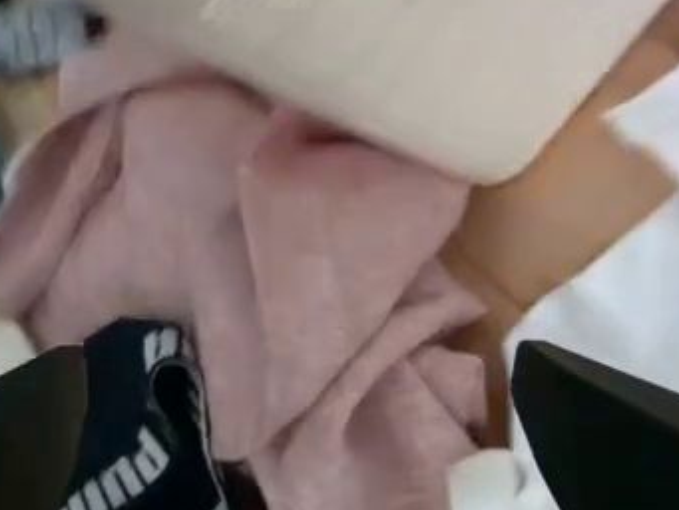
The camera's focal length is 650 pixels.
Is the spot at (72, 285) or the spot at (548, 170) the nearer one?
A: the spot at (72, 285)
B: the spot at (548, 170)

B

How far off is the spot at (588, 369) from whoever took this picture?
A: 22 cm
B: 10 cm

B

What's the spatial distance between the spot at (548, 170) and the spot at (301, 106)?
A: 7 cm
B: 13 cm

B

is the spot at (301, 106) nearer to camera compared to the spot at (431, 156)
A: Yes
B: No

A

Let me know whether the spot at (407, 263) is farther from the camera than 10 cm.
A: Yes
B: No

A

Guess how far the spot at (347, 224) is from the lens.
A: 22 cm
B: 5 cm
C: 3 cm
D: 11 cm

A

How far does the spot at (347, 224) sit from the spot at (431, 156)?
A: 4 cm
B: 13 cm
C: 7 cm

A

